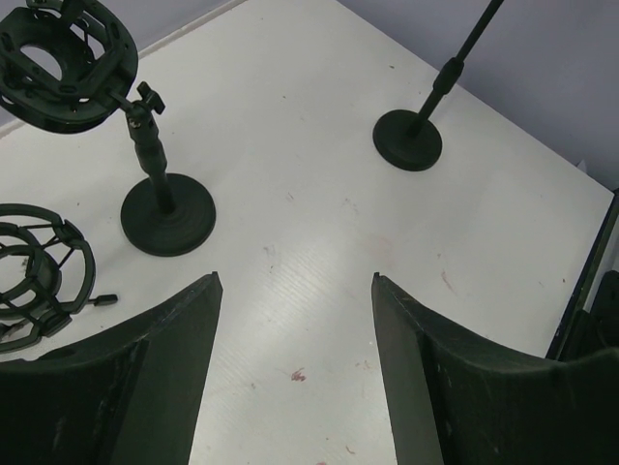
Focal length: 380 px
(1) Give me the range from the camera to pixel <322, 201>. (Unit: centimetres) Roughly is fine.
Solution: That's 52 cm.
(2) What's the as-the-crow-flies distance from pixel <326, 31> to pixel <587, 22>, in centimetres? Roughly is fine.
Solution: About 40 cm apart.
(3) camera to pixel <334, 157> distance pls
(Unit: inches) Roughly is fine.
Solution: About 22 in.
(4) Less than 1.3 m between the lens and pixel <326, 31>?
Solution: yes
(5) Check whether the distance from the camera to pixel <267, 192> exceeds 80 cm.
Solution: no
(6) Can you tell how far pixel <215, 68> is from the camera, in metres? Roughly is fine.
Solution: 0.58 m from the camera.
